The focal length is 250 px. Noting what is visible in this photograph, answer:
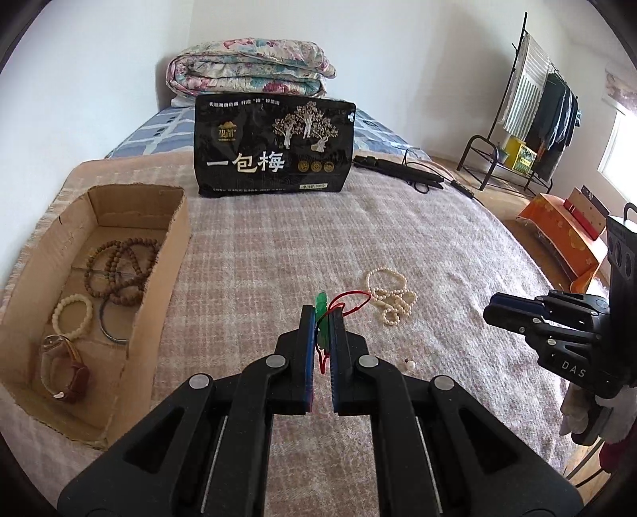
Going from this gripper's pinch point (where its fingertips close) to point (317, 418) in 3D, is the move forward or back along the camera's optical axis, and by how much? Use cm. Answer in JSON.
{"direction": "forward", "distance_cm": 2.6}

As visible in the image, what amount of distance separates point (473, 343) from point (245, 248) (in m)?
0.29

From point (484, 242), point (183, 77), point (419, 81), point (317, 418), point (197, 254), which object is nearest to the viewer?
point (317, 418)

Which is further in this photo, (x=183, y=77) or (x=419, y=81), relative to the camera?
(x=419, y=81)

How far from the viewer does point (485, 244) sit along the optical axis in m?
0.38

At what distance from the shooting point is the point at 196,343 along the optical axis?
0.18 metres

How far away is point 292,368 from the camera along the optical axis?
7.8 cm

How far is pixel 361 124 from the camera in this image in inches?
36.23

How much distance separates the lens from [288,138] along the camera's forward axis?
327 mm

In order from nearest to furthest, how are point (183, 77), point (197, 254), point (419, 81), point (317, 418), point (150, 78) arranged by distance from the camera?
1. point (317, 418)
2. point (197, 254)
3. point (150, 78)
4. point (183, 77)
5. point (419, 81)

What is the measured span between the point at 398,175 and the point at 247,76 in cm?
83.1

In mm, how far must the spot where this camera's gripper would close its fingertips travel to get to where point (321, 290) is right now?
117

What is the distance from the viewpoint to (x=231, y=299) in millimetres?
221

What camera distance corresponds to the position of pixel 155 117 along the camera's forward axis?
0.70 metres

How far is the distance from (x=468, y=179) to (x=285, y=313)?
80.14 inches

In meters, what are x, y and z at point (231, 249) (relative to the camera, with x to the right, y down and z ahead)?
(-0.100, -0.002, 0.267)

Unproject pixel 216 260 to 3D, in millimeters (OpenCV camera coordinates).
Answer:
(-112, 11, 251)

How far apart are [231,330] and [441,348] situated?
207 millimetres

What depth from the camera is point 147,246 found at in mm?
230

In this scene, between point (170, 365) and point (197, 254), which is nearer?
point (170, 365)

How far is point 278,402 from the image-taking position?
0.07 metres

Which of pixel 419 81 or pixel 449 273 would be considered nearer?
pixel 449 273

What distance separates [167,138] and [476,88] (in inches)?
90.08

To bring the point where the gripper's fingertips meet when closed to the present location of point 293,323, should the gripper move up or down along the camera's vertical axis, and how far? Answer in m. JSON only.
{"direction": "down", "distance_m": 0.031}

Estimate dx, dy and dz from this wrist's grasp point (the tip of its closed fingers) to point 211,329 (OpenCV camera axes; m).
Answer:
(-0.095, 0.035, 0.063)

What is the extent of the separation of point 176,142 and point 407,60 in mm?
1646

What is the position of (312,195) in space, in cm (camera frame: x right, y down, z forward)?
(-1.1, -8.9, 38.6)
